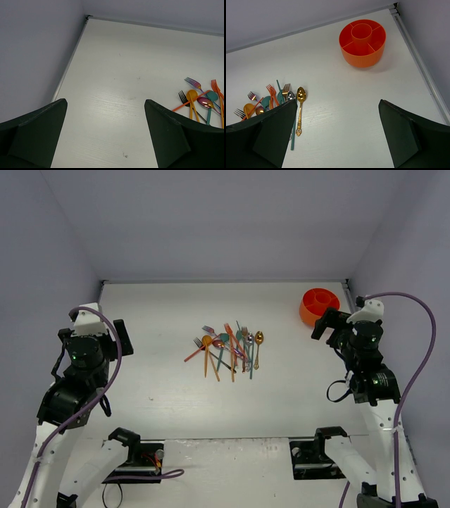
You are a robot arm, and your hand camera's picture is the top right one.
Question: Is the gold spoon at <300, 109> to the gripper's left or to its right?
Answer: left

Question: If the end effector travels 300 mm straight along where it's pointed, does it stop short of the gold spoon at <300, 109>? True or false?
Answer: false

